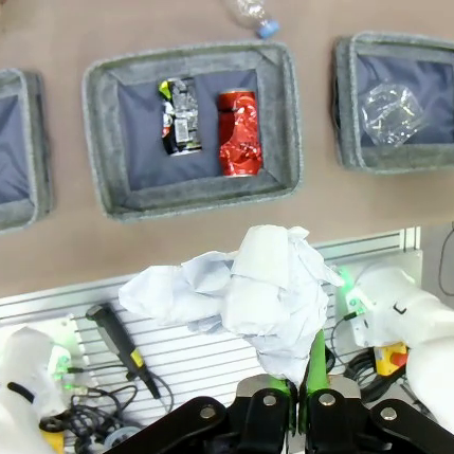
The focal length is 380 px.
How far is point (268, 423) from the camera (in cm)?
10.1
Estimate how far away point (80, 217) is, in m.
0.54
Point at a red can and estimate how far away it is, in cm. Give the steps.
Position in the image: (237, 105)
Edges: (219, 134), (257, 132)
Size in pixels = sqrt((257 - 219)^2 + (134 - 132)^2) = 38 px
True size: about 5.5 cm
Depth = focal length * true size / size in pixels = 380 * 5.5 / 38 = 55.0 cm
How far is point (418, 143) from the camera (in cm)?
64.8
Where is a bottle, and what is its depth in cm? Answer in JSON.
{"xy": [256, 20], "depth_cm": 49.5}
